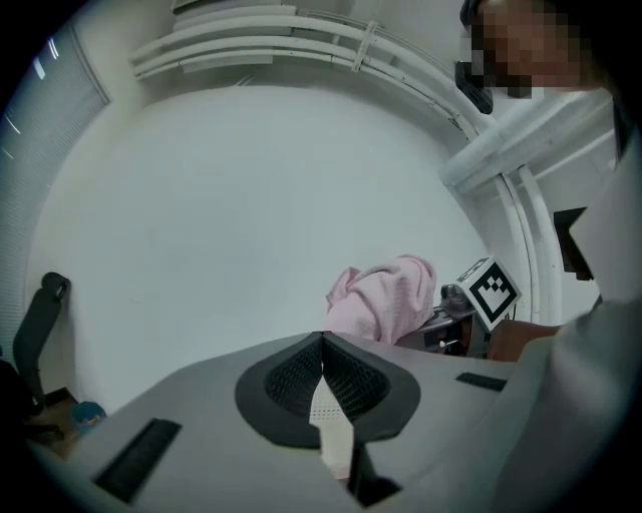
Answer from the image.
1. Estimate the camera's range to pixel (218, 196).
I'd say 50.3 centimetres.
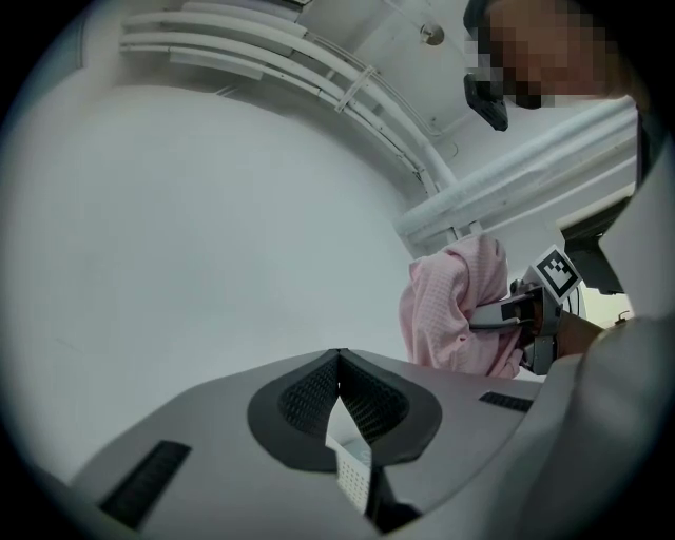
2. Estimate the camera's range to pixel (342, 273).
I'd say 73.2 centimetres.
